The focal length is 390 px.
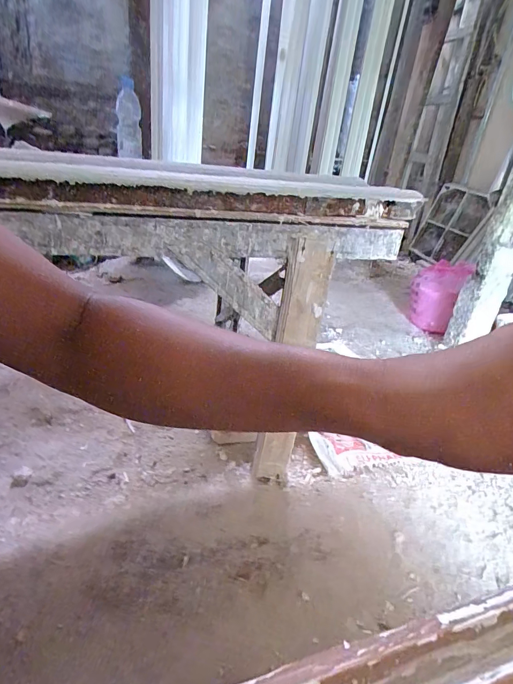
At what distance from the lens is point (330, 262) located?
89.8cm

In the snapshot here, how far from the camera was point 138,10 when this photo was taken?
6.861ft

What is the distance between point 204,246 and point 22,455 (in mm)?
926

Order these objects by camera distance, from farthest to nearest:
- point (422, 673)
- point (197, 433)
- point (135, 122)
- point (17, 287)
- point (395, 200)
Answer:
1. point (197, 433)
2. point (135, 122)
3. point (395, 200)
4. point (17, 287)
5. point (422, 673)

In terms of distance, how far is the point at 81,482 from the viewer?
1177mm

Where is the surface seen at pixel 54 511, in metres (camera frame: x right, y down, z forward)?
(-0.566, 0.474, 1.101)

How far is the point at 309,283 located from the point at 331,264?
69mm

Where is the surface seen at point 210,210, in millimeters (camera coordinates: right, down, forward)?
(-93, -269, 795)

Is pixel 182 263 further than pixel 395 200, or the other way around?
pixel 395 200

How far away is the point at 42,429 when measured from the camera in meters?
1.351

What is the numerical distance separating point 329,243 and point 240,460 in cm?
78.0

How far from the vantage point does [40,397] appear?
1444mm

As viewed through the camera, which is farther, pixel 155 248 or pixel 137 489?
pixel 137 489

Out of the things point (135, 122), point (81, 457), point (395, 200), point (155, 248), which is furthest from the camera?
point (81, 457)

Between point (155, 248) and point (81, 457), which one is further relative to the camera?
point (81, 457)

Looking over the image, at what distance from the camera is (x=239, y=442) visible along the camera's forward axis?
4.377 ft

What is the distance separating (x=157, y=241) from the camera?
0.790 meters

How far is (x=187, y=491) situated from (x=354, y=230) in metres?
0.895

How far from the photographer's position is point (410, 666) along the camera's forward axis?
0.353 ft

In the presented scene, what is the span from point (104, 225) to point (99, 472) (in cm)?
80.9

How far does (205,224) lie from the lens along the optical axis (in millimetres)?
802

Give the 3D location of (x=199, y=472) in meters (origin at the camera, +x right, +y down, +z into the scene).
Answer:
(-0.184, 0.421, 1.272)

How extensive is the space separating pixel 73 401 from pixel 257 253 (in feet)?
3.185
